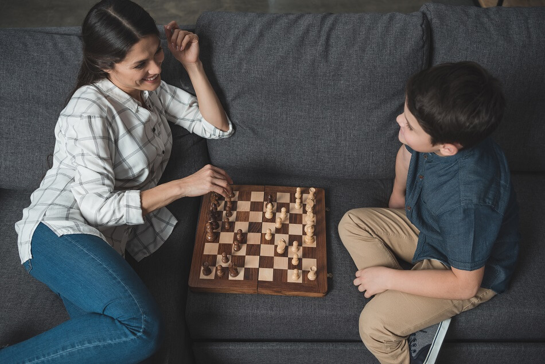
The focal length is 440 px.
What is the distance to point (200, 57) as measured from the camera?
1.79m

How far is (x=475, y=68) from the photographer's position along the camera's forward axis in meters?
1.20

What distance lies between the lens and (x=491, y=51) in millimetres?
1719

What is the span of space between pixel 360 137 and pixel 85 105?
1.08m

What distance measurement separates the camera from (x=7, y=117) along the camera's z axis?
176 centimetres

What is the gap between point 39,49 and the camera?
1744mm

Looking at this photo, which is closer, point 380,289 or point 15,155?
point 380,289

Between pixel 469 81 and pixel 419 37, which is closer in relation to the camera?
pixel 469 81

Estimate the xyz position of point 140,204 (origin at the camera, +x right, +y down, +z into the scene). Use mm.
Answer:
(-454, 76, 1497)

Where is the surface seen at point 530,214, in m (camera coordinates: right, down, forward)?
(1.07, 0.13, 1.81)

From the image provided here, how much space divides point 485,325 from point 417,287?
0.33m

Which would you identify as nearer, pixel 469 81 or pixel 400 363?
pixel 469 81

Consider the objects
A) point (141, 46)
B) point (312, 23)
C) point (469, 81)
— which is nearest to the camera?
point (469, 81)

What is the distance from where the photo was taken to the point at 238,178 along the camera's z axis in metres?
1.95

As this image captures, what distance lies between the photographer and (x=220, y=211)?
178 centimetres

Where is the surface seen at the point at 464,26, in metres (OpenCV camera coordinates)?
(0.77, -0.62, 1.74)

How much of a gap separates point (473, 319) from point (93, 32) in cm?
161

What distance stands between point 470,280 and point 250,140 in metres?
1.02

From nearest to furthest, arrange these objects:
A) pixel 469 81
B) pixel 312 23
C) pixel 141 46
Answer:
pixel 469 81 < pixel 141 46 < pixel 312 23

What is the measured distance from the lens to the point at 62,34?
183 cm

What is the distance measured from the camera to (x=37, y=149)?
1.79 meters

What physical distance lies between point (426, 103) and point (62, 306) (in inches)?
54.3

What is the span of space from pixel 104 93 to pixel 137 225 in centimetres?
51
